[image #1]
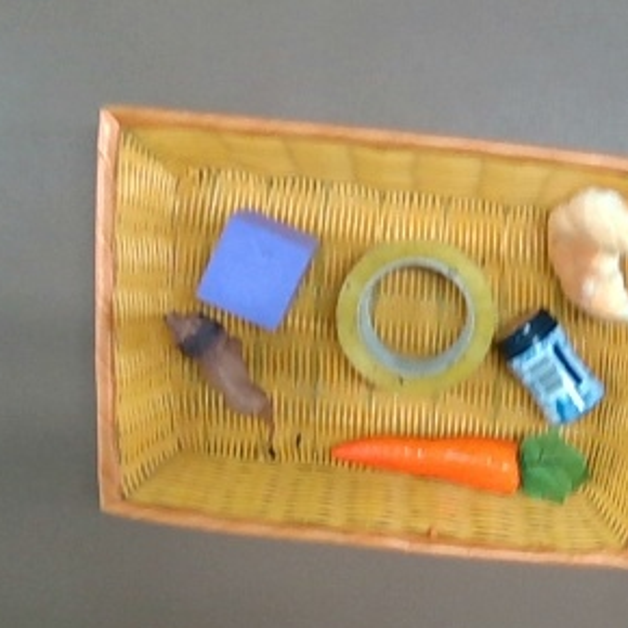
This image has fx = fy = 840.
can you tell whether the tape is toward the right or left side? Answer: Right
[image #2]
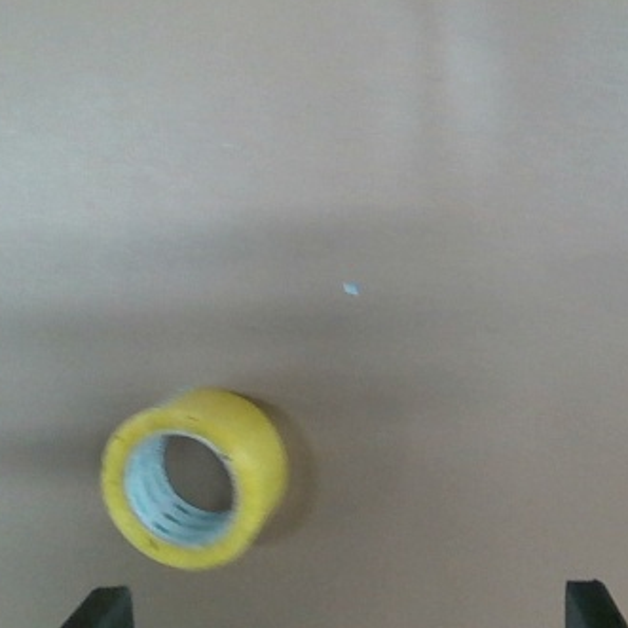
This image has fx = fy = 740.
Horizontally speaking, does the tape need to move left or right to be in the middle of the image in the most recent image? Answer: Right
